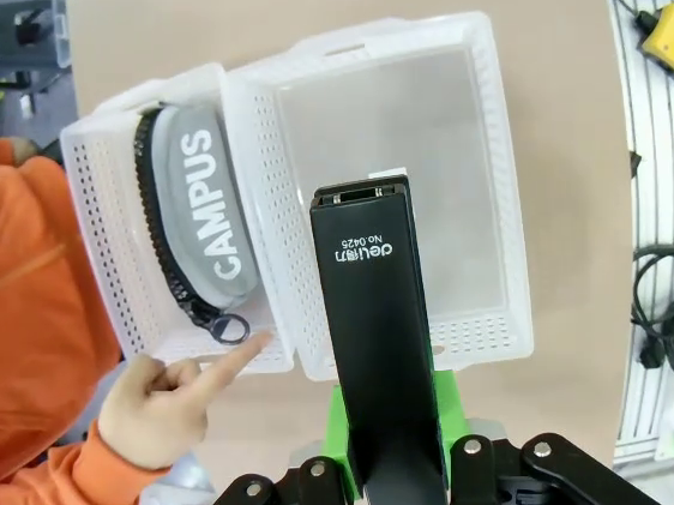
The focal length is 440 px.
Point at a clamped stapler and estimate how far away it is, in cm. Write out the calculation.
Pixel: (374, 335)
Opposite edges: (335, 359), (430, 345)
Span in the image = sqrt((430 - 335)**2 + (359 - 345)**2) = 96 px
Real span ~ 2.7 cm
Depth = focal length * real span / span in the image = 440 * 2.7 / 96 = 12.4 cm
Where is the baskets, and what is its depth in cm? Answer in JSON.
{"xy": [480, 335], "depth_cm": 40.8}
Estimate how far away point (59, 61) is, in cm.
113.5
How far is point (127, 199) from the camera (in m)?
0.44
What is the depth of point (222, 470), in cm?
59.0
